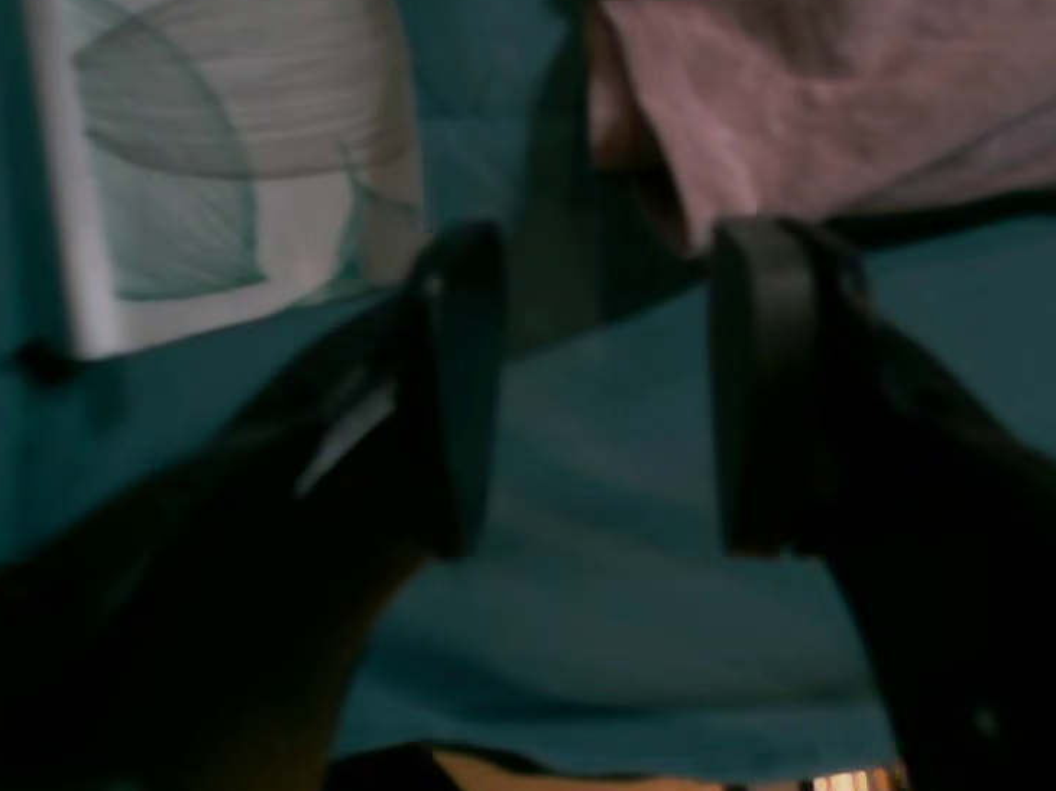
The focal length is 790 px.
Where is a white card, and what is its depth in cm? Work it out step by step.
Pixel: (233, 126)
Edge pixels: (46, 150), (411, 97)
Apparent span = √((411 − 46)² + (150 − 97)²) = 369 px
Physical span ≈ 11.2 cm
Depth = focal length × physical span ÷ apparent span = 790 × 11.2 ÷ 369 = 24.0 cm
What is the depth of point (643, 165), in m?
0.23
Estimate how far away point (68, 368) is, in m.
0.23
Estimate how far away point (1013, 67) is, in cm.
23.0
